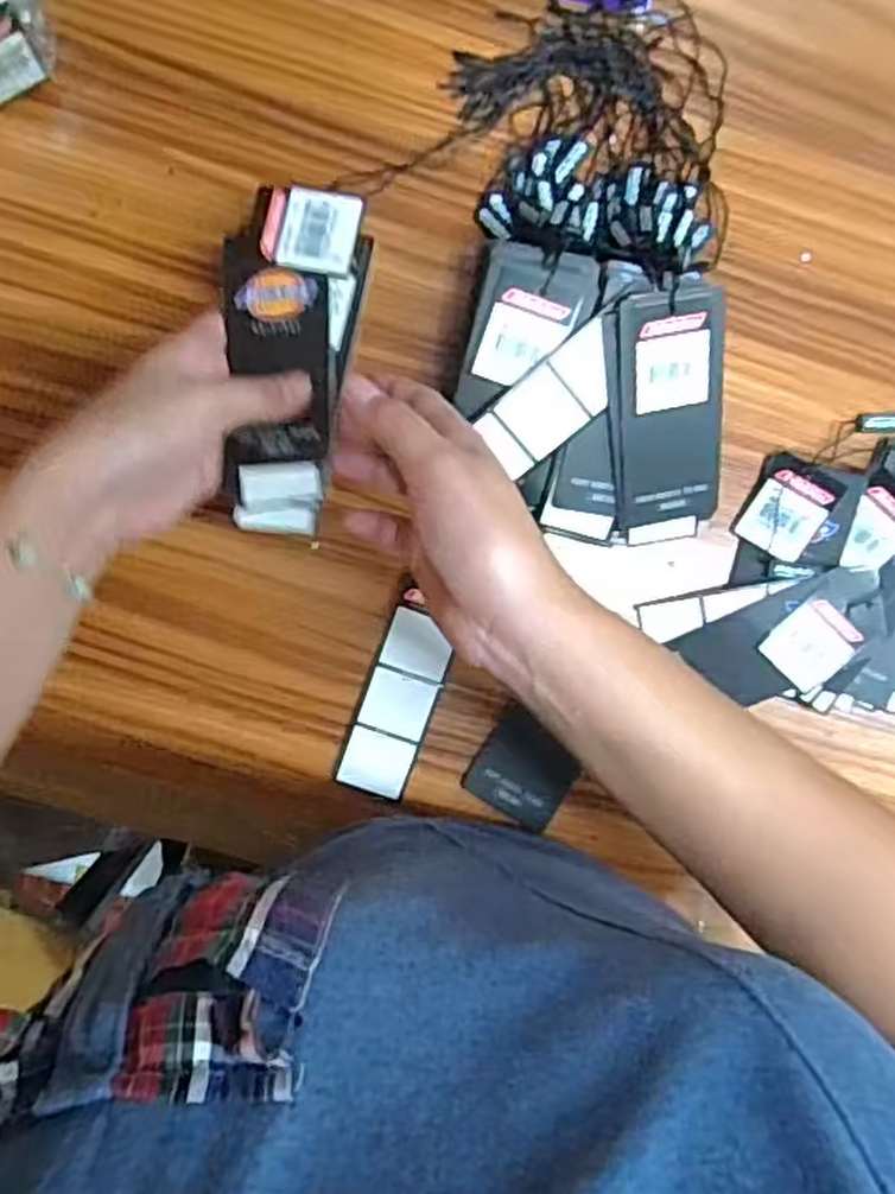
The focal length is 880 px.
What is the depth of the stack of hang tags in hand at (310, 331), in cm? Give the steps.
Opposite edges: (308, 187), (253, 531)
Physical size ≈ 15.2 cm
Size in the image = √((308 − 253)² + (531 − 187)²) = 348 px
Depth = focal length × physical size ÷ size in the image = 880 × 15.2 ÷ 348 = 38.4 cm
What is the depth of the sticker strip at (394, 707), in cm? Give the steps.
Opposite edges: (418, 591), (347, 787)
Physical size ≈ 10.9 cm
Size in the image = √((418 − 347)² + (787 − 591)²) = 208 px
Depth = focal length × physical size ÷ size in the image = 880 × 10.9 ÷ 208 = 46.1 cm
